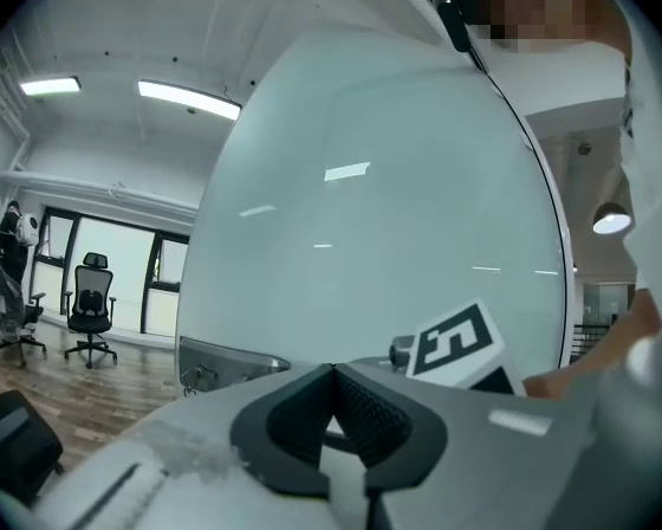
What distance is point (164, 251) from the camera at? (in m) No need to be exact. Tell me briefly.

Measured from the camera, point (164, 251) is 2.1 m away.

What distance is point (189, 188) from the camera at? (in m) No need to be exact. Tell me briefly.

Measured from the camera, point (189, 188) is 2.2 m away.

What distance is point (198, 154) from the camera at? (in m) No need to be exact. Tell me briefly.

Measured from the camera, point (198, 154) is 2.2 m away.

